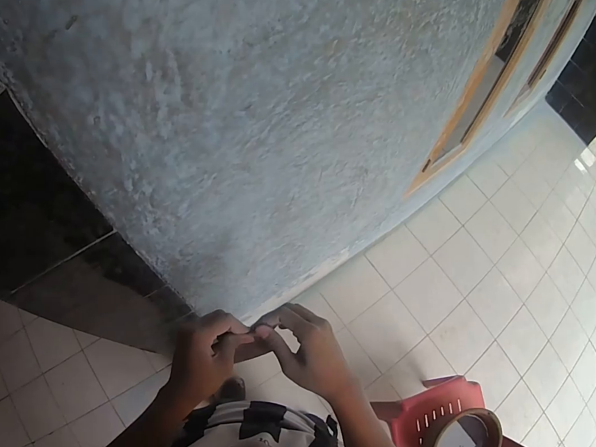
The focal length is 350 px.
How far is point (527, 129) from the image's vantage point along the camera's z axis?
239.3cm

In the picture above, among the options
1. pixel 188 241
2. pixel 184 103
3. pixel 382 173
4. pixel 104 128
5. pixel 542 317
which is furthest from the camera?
pixel 542 317

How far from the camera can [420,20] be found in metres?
0.448

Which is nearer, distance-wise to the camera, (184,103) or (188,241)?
(184,103)

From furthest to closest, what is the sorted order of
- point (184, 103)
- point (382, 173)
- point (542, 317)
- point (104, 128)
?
point (542, 317) → point (382, 173) → point (184, 103) → point (104, 128)

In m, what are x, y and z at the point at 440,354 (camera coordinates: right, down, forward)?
(0.727, 0.663, 1.596)

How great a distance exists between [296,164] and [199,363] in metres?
0.343

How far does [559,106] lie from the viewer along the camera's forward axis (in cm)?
252.9

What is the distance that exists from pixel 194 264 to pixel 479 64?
826mm

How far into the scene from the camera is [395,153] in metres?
0.848

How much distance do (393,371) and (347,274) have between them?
1.788 ft

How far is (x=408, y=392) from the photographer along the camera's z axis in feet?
4.925

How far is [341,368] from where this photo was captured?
0.410 m

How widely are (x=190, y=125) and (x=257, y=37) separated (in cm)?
11.5

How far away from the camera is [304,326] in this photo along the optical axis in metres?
0.419

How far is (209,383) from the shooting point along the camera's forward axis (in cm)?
39.1

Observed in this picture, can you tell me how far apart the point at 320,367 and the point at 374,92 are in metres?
0.424

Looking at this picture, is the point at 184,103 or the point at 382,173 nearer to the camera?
the point at 184,103

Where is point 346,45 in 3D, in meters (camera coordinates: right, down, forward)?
(0.064, -0.220, 0.398)

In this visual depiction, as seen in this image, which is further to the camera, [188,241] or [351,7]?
[188,241]

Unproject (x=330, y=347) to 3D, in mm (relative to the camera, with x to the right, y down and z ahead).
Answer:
(42, 153, 416)

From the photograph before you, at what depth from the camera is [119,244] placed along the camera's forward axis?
1.395ft

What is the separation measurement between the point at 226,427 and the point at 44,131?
0.442m
